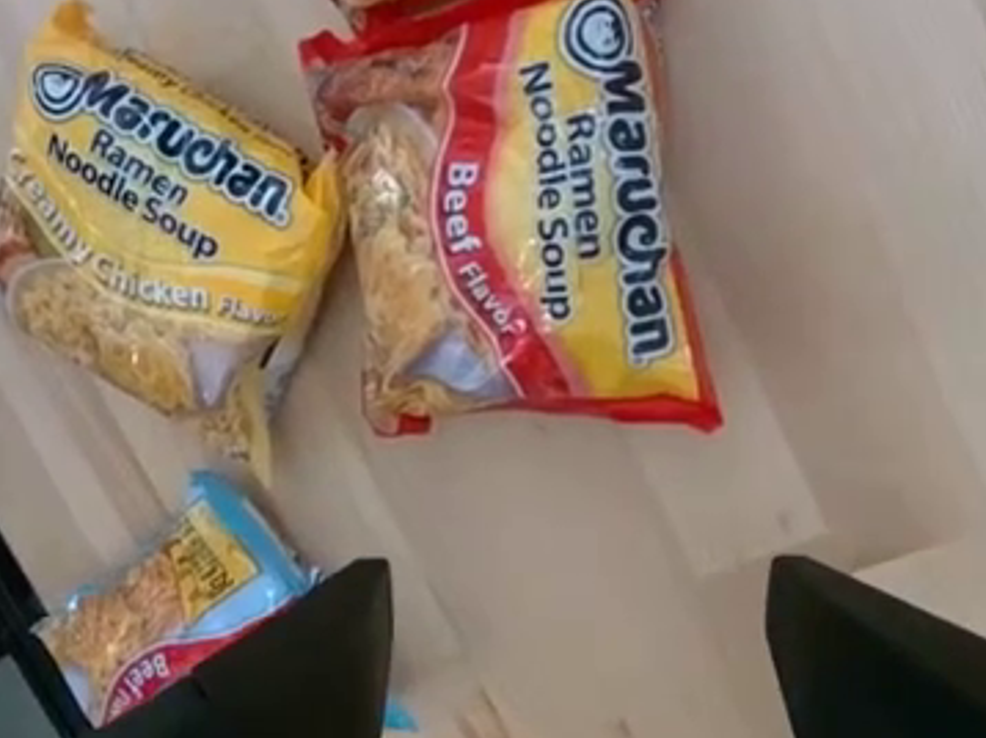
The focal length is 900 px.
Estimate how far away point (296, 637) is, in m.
0.080
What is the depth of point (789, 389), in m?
0.281
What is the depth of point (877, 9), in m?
0.245
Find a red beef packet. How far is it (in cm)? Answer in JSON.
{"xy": [535, 205], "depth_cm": 24.1}
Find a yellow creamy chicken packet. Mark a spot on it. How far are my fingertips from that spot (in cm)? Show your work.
Where the fingertips would meet: pixel (590, 601), depth ~ 10.9 cm
Yellow creamy chicken packet: pixel (163, 218), depth ~ 28.1 cm
Forward = object depth - fingertip depth = 28.1 - 10.9 = 17.2 cm
Right of the fingertips ~ -11.7 cm
Down from the fingertips ~ -9.1 cm
Total distance = sqrt(forward**2 + right**2 + down**2) = sqrt(17.2**2 + (-11.7)**2 + (-9.1)**2) = 22.7 cm
